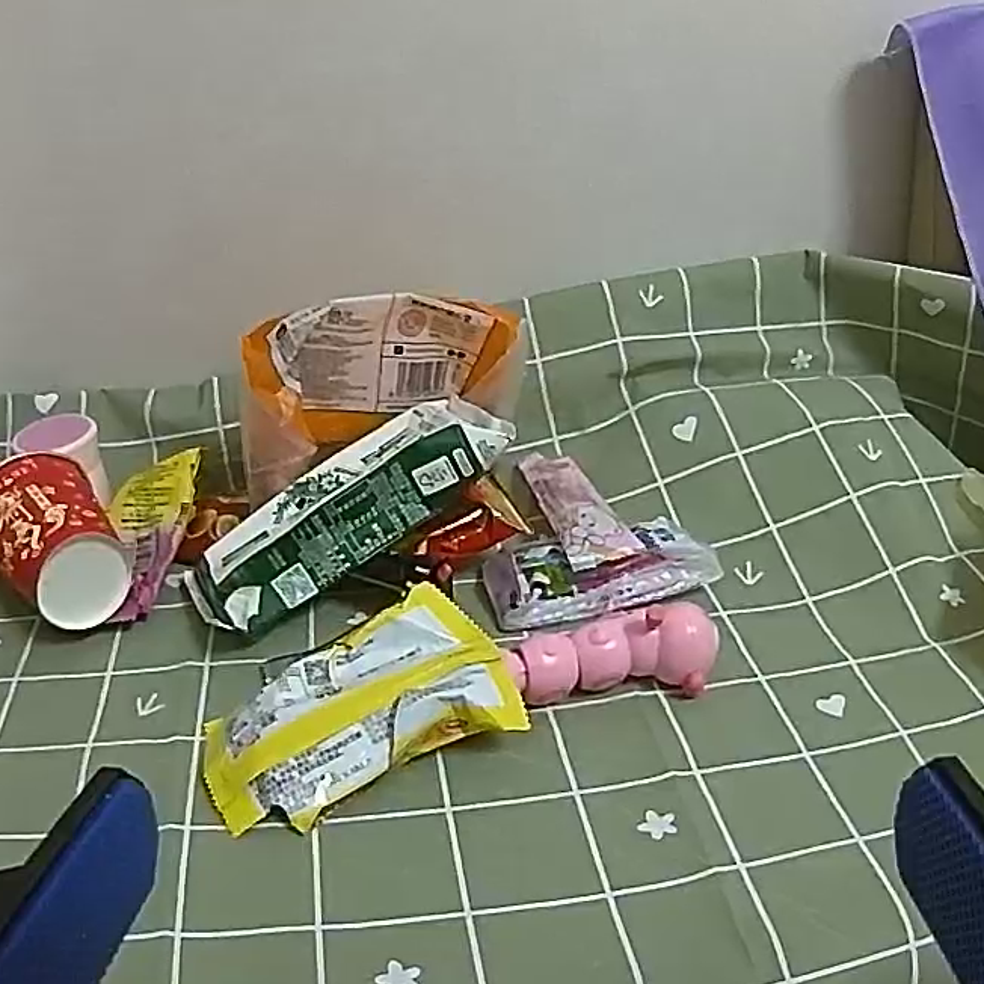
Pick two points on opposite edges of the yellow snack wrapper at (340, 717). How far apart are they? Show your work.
Real size: about 12.3 cm
Endpoints: (205, 779), (496, 646)
Size in pixels = sqrt((496 - 205)^2 + (779 - 646)^2) = 320 px
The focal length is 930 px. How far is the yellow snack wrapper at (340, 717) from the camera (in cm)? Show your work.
Depth = focal length * real size / size in pixels = 930 * 12.3 / 320 = 35.7 cm
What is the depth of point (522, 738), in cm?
36.2
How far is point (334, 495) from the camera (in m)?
0.403
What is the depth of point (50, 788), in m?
0.324
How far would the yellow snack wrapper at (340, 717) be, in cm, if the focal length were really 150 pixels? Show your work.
Depth = focal length * real size / size in pixels = 150 * 12.3 / 320 = 5.8 cm
